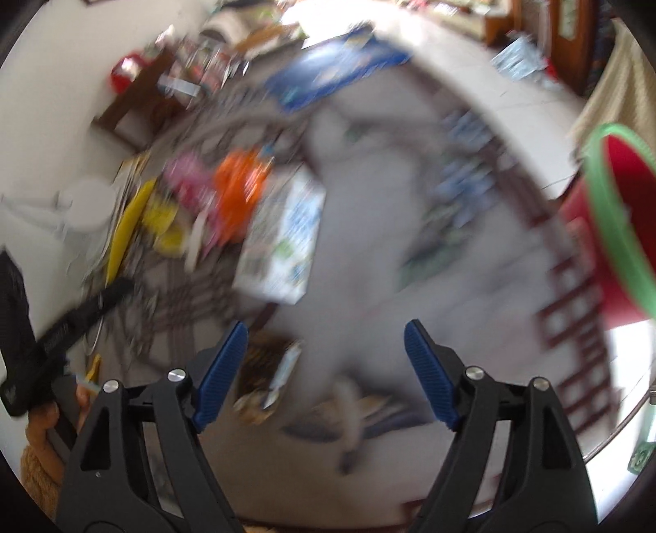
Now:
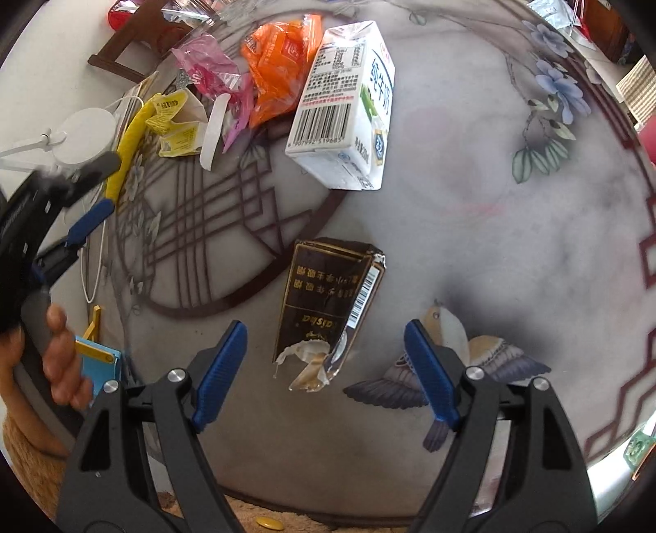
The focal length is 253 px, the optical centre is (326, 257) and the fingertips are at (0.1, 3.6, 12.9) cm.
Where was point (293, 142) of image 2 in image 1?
[241, 272]
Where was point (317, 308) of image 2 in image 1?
[258, 374]
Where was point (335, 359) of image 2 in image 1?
[267, 406]
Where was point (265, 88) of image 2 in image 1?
[229, 217]
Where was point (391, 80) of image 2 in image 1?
[319, 208]
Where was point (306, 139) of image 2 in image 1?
[248, 271]
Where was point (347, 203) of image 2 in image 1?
[280, 309]
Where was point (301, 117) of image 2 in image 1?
[246, 257]
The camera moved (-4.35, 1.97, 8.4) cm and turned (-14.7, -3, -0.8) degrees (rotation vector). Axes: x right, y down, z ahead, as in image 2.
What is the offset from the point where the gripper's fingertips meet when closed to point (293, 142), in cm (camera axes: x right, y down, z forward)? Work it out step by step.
Match in image 1: (241, 272)
Lens distortion: too large to triangulate
Estimated depth ≈ 11.7 cm
Right of the camera ≈ -1.6 cm
Down from the camera ≈ -5.8 cm
From the fingertips = (right, down, depth) - fingertips = (-1.6, -5.8, 11.7) - (0.1, 3.6, 12.9) = (-1.7, -9.4, -1.2) cm
Between the fingers? no
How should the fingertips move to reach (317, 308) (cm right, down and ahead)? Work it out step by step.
Match in image 1: (258, 374)
Lens distortion: too large to triangulate
Estimated depth ≈ 13.7 cm
Right of the camera = (x - centre x) * depth / focal length = (317 - 326) * 13.7 / 253 = -0.5 cm
Down from the camera = (y - centre y) * depth / focal length = (308 - 257) * 13.7 / 253 = 2.8 cm
From the fingertips = (right, down, depth) - fingertips = (-0.5, 2.8, 13.7) - (0.1, 3.6, 12.9) = (-0.6, -0.8, 0.8) cm
Between the fingers? maybe
